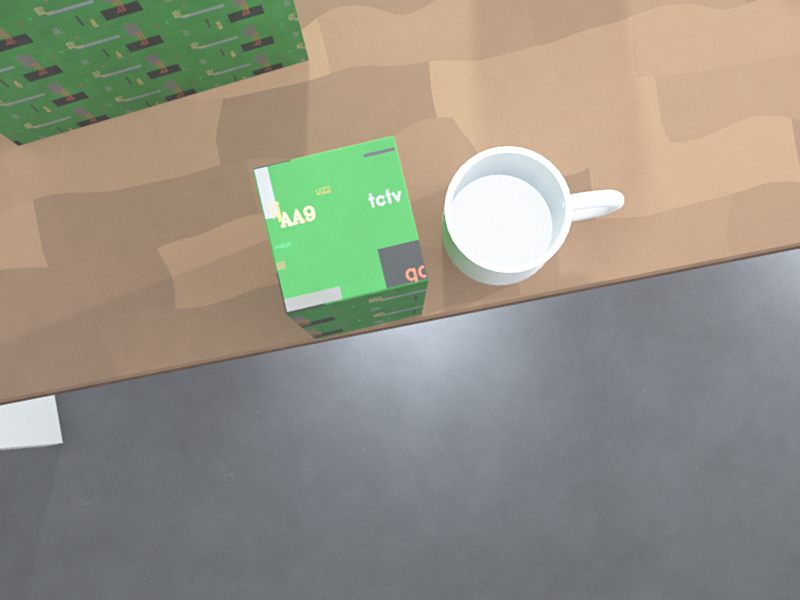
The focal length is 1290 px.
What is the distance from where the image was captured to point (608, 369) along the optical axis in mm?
1592

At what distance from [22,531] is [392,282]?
43.65 inches

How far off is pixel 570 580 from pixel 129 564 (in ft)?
1.769

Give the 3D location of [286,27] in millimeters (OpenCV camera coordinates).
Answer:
(-67, -160, 756)

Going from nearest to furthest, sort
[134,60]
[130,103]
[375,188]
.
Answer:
[375,188] → [134,60] → [130,103]

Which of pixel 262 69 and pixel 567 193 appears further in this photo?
pixel 262 69

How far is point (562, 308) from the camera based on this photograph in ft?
5.245

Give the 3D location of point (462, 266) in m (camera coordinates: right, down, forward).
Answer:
(0.039, -0.021, 0.799)

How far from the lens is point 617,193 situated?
2.521 feet

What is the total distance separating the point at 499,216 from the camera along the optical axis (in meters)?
0.822

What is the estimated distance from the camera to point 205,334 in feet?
2.690

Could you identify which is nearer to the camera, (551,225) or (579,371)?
(551,225)

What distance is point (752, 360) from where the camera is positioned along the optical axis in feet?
5.225

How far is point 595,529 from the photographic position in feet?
5.166

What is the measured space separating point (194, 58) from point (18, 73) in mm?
109

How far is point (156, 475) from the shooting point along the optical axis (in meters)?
1.582

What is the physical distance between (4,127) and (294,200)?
0.262m
